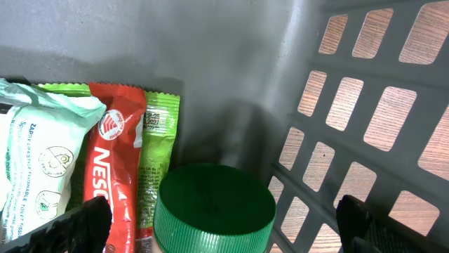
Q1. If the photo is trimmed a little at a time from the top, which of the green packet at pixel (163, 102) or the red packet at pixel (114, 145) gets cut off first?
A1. The green packet

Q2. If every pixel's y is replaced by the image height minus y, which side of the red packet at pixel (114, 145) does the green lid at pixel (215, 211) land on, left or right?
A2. Right

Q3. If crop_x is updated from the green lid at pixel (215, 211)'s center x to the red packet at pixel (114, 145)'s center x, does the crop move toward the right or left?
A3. Left

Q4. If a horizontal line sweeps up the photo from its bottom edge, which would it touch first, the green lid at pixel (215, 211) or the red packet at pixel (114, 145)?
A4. The green lid

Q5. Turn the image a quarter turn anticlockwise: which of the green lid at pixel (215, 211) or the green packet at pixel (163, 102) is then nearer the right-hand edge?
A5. The green lid

